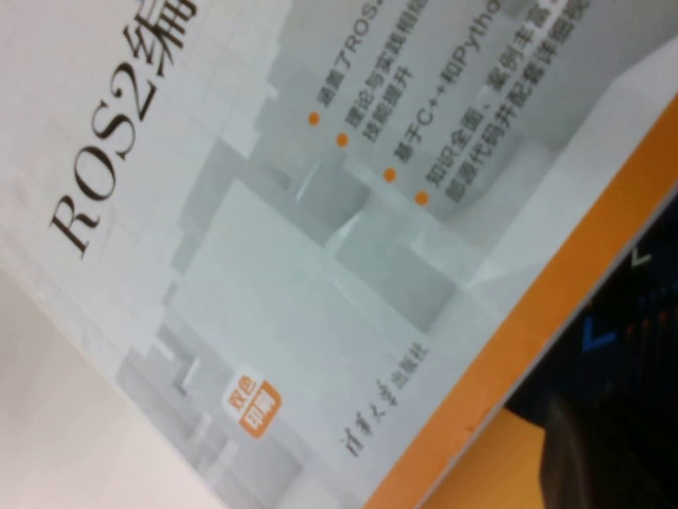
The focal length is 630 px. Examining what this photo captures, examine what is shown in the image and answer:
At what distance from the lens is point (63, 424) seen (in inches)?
10.83

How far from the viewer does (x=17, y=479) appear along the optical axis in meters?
0.291

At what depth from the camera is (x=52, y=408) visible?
27.8 centimetres

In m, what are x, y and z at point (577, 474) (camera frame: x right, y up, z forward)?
(0.034, -0.028, 0.090)

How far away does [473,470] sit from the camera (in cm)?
14.9

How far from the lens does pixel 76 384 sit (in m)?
0.270

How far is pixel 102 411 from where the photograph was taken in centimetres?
26.5

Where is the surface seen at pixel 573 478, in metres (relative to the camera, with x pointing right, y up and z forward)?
(0.034, -0.030, 0.092)

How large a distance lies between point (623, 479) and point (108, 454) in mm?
226

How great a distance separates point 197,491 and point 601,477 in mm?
187

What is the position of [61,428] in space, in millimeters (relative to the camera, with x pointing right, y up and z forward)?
(-116, -68, 276)

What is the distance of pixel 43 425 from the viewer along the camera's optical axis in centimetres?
28.1

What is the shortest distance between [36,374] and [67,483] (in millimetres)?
49

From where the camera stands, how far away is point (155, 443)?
0.252 meters

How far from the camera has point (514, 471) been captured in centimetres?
14.5

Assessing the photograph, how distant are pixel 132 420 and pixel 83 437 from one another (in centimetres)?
3.0
